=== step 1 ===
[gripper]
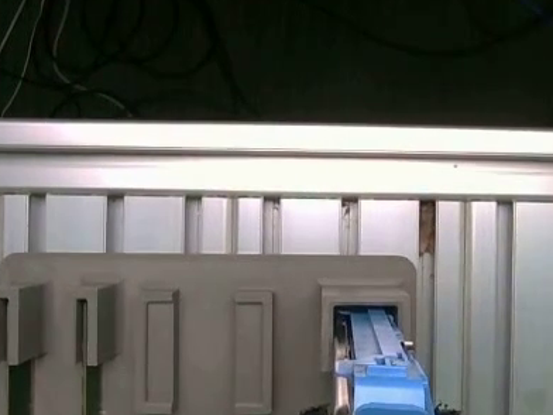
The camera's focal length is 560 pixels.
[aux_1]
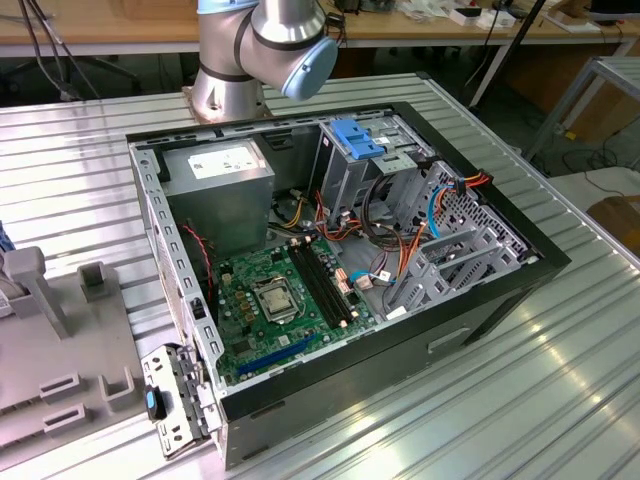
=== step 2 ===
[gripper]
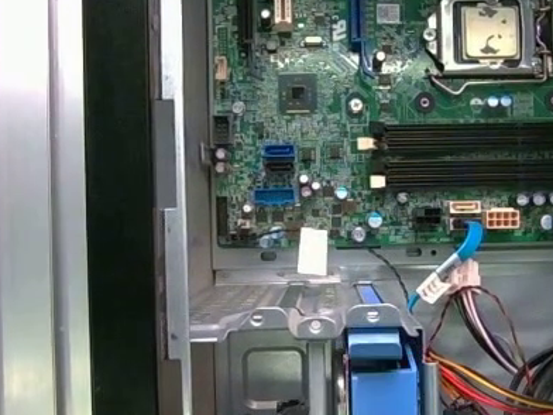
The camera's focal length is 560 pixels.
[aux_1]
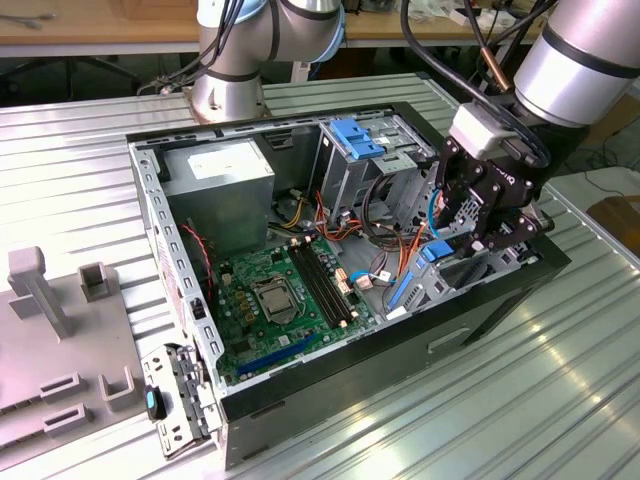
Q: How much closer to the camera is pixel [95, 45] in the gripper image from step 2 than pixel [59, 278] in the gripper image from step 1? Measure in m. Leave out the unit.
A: 0.120
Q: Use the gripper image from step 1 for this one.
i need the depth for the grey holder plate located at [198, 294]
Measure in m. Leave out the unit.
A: 0.279
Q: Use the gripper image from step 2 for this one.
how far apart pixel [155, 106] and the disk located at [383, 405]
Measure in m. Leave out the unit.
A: 0.114
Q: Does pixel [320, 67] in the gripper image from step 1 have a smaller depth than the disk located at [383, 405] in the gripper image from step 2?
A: No.
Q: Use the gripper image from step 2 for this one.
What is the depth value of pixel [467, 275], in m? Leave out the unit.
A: 0.301
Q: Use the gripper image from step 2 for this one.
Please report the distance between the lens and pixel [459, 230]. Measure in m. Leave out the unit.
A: 0.306
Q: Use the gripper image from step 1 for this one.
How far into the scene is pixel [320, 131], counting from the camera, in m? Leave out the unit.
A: 0.286
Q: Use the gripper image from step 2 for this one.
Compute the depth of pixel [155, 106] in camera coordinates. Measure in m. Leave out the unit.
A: 0.167
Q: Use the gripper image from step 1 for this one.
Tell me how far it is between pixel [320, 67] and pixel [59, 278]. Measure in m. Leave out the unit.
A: 0.914
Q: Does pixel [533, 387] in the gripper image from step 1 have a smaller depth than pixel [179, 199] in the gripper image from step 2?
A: No.
